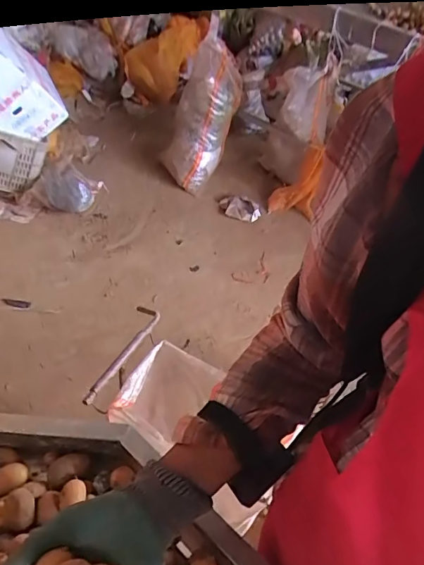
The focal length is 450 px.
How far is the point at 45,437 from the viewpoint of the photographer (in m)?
0.55

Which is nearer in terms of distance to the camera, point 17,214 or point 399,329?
point 399,329

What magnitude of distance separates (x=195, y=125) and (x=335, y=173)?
51.99 inches

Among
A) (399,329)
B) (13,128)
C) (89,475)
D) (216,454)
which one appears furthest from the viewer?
(13,128)

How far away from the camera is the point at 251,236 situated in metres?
1.69

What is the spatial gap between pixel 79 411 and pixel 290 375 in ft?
3.50

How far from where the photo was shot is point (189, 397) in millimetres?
1221

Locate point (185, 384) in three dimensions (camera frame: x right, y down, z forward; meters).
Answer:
(-0.071, 0.273, 1.210)

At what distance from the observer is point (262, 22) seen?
222.0cm

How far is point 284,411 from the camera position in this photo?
417 mm

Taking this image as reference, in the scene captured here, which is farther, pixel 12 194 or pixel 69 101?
pixel 12 194

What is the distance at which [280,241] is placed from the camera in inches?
66.94

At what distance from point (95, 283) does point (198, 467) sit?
1122mm

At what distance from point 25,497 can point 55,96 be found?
100.1 cm

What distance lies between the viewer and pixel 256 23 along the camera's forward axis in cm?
219.0

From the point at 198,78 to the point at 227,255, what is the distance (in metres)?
0.59

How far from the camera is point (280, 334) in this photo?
0.43 meters

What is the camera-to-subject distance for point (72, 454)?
549 millimetres

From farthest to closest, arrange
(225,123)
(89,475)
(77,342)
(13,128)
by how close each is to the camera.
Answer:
(225,123) > (77,342) > (13,128) > (89,475)

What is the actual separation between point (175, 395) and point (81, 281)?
51.5 cm

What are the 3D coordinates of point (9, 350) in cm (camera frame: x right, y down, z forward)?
(-60.6, 20.3, 134.8)

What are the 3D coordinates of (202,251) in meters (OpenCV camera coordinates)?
(-0.034, -0.111, 1.602)

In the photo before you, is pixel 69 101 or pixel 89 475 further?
pixel 69 101
